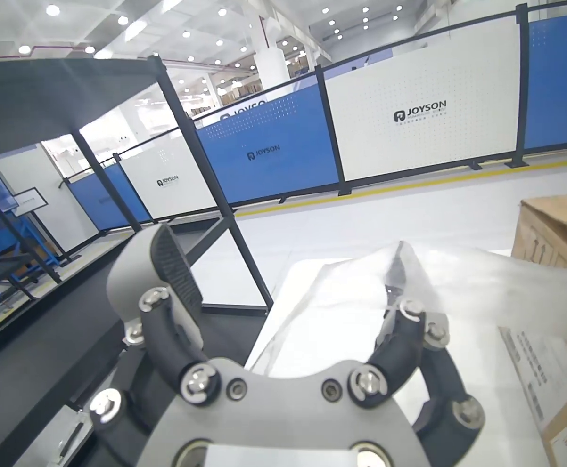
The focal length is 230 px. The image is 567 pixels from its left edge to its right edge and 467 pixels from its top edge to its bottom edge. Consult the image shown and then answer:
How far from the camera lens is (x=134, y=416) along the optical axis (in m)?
0.062

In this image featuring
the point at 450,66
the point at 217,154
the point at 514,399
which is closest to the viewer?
the point at 514,399

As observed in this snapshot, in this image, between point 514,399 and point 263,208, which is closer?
point 514,399

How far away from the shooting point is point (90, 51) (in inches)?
136.40

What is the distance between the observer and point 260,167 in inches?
100.02

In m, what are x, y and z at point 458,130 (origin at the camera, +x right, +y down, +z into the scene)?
(1.516, -0.897, 1.863)

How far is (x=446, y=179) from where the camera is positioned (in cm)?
200.3

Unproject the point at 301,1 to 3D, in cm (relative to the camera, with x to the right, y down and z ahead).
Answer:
(33.3, -447.9, 404.7)

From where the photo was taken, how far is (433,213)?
1.627m

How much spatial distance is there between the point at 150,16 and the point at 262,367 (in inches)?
197.60

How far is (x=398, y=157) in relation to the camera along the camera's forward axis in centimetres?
211.8

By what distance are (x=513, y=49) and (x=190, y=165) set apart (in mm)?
3217

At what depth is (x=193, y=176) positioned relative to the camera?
9.248ft

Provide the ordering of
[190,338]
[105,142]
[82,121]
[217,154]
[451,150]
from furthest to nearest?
[105,142]
[217,154]
[451,150]
[82,121]
[190,338]

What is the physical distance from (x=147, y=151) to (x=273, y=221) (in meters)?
1.947

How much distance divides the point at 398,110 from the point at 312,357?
88.29 inches

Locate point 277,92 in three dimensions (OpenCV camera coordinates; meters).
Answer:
(-0.059, -1.342, 2.101)

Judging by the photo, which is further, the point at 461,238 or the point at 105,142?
the point at 105,142

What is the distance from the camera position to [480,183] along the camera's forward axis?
1771 millimetres

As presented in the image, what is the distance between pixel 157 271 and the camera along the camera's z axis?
0.275 feet

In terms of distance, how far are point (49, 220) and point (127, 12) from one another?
10.872ft

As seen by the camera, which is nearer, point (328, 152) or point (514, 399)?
point (514, 399)

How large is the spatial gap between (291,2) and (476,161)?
460.0 cm
